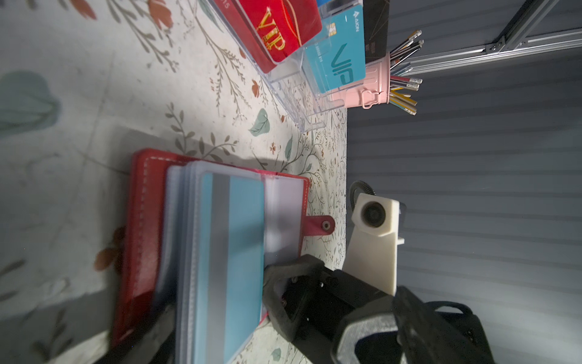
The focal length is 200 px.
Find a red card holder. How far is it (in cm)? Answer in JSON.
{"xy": [150, 162], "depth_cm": 7.7}
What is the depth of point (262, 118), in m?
0.17
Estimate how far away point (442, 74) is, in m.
0.66
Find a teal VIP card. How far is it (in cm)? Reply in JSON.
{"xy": [336, 56], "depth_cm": 20.5}
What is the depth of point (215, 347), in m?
0.10
